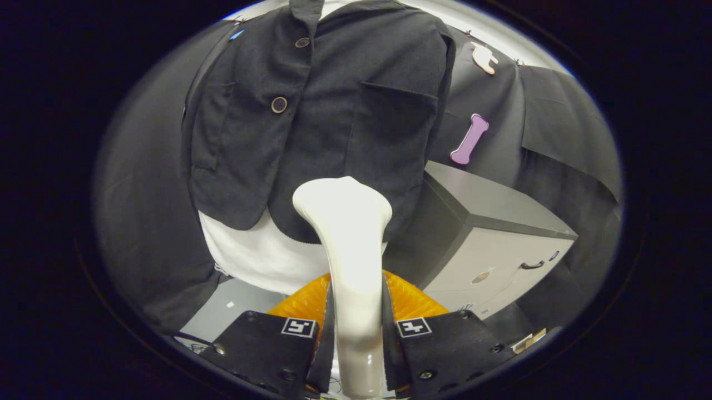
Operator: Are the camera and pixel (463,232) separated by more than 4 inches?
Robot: Yes
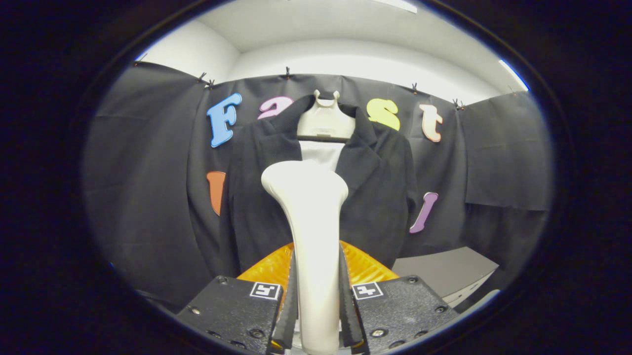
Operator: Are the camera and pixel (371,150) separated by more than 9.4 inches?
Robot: Yes
